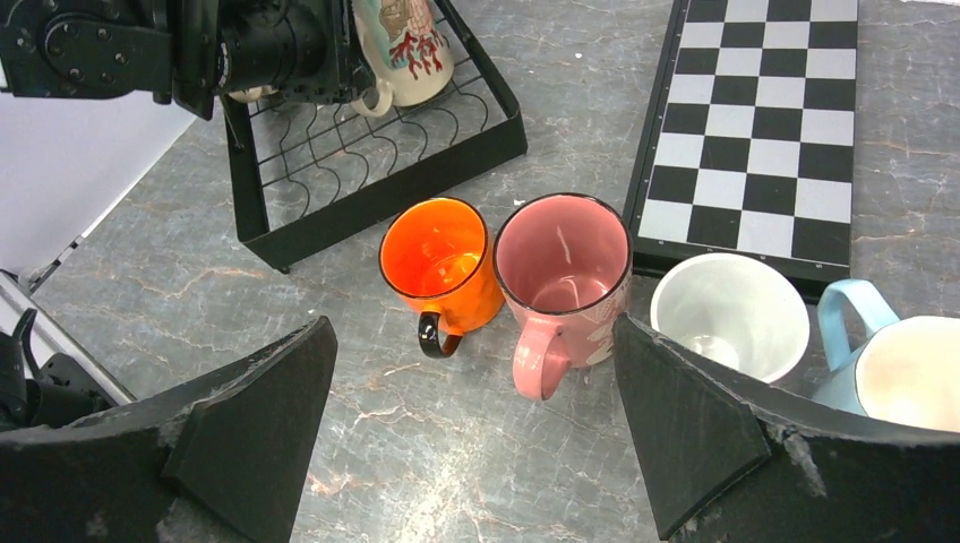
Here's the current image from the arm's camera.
To slide the white cup near [728, 310] until it touches the pink mug near [562, 248], which way, right or left, must the white cup near [728, 310] be pushed as seen in the image?
A. left B. right
=> A.
If the pink mug near [562, 248] and the white cup near [728, 310] were packed in a box in reverse order from how the photo shows them, which side would the white cup near [728, 310] be on, right or left?
A. right B. left
=> B.
